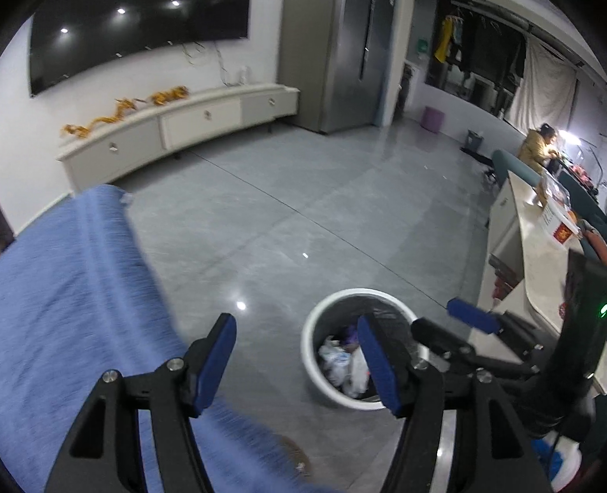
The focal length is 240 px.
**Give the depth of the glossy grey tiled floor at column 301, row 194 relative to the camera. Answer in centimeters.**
The glossy grey tiled floor at column 301, row 194 appears at a camera distance of 117.5 centimeters.

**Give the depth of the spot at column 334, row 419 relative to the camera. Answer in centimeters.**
The spot at column 334, row 419 appears at a camera distance of 49.9 centimeters.

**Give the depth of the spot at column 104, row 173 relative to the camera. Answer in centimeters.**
The spot at column 104, row 173 appears at a camera distance of 91.1 centimeters.

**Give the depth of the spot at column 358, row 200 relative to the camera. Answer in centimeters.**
The spot at column 358, row 200 appears at a camera distance of 119.7 centimeters.

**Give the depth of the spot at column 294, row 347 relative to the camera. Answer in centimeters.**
The spot at column 294, row 347 appears at a camera distance of 63.8 centimeters.

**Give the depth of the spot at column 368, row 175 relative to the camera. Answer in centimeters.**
The spot at column 368, row 175 appears at a camera distance of 141.7 centimeters.

